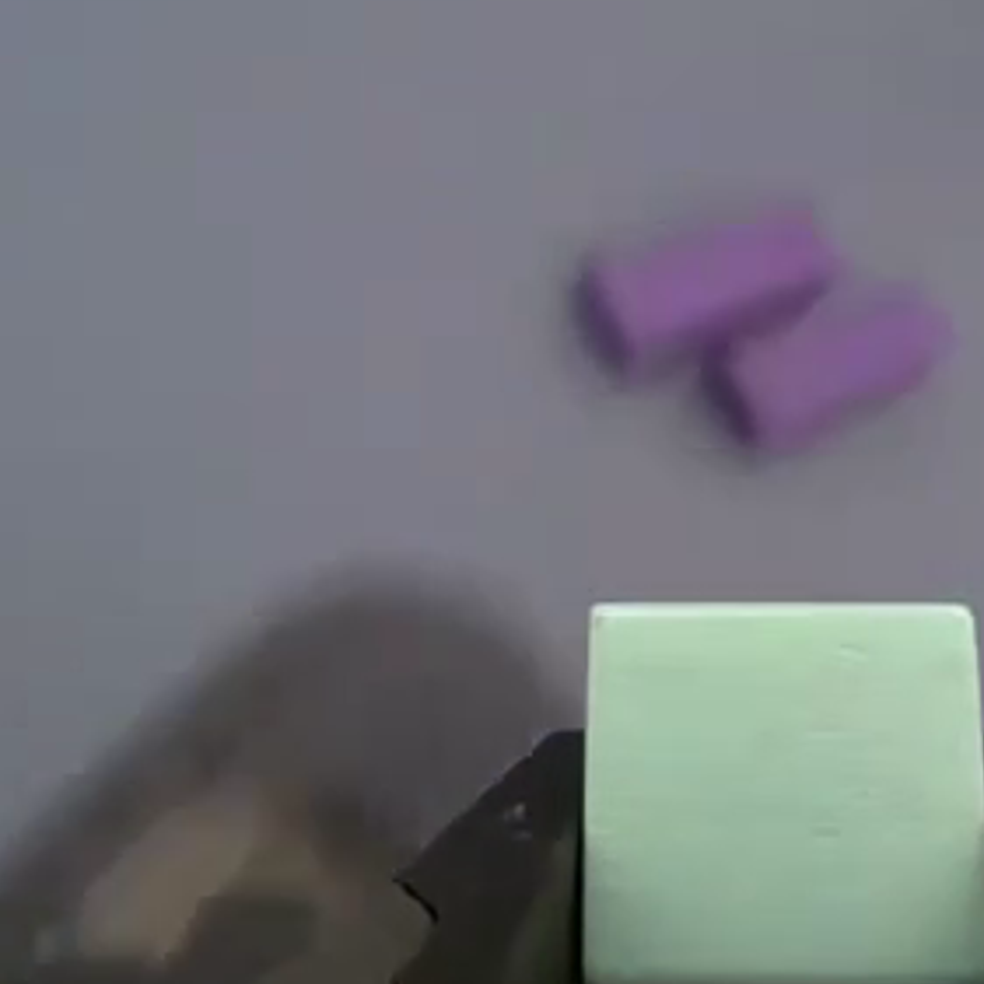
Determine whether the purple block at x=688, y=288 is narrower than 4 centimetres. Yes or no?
Yes.
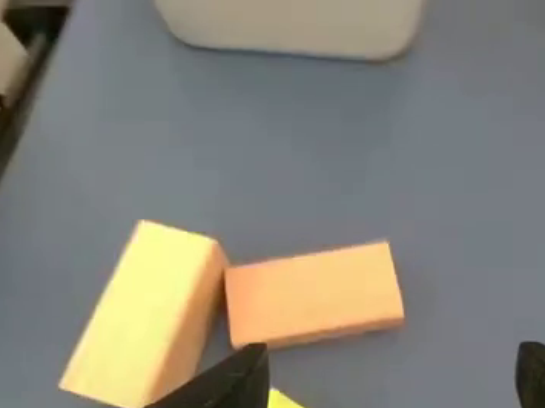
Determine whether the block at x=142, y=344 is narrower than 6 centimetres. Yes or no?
Yes.
